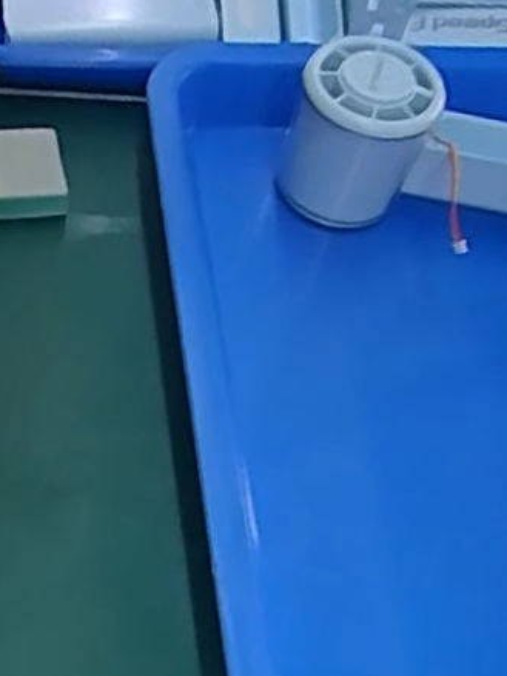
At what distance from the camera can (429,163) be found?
1.324ft

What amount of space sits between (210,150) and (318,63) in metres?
0.073

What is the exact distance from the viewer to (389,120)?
14.86 inches

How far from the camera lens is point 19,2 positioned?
1.432 ft

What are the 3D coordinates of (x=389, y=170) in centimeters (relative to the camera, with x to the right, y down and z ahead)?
(5.4, -6.7, 39.7)

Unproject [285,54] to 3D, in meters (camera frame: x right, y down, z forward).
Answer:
(0.012, -0.126, 0.433)

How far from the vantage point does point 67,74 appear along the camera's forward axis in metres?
0.427

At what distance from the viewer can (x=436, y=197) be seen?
0.418 m

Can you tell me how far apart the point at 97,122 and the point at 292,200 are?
0.104 meters

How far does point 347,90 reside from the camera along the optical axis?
379 mm

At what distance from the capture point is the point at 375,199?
40.9 centimetres

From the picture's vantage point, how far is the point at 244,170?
0.452m

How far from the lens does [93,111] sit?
440mm

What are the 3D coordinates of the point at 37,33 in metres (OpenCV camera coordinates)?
(-0.103, -0.140, 0.427)
